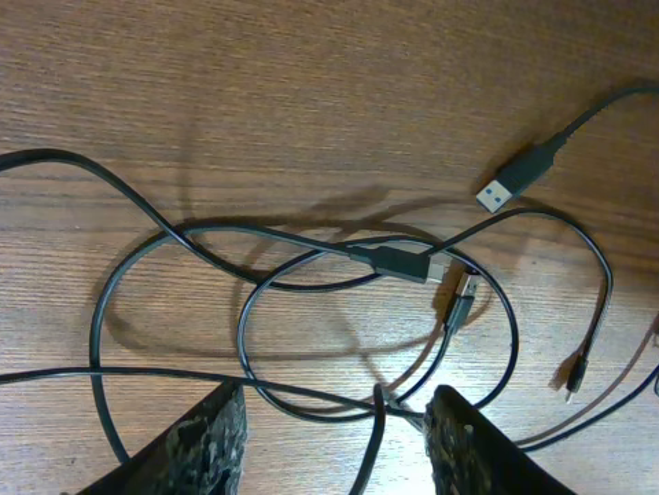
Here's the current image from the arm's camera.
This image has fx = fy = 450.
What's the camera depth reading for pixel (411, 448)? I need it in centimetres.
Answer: 26.6 cm
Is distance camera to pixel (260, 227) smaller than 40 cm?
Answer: yep
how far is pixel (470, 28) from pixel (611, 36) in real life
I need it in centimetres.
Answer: 7.7 cm
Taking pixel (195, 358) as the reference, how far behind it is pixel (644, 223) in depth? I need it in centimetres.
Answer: 3.6 cm
